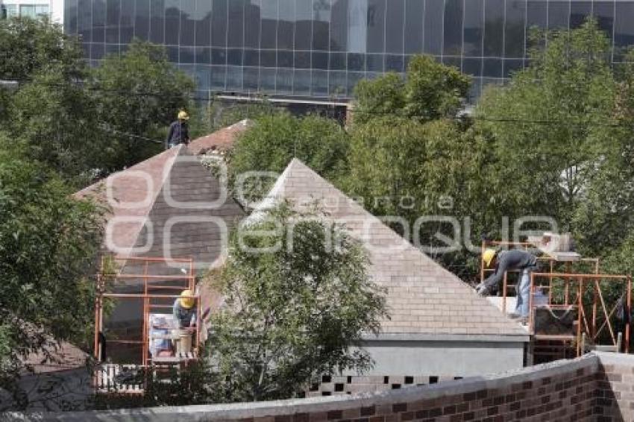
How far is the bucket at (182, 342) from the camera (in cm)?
1795.3
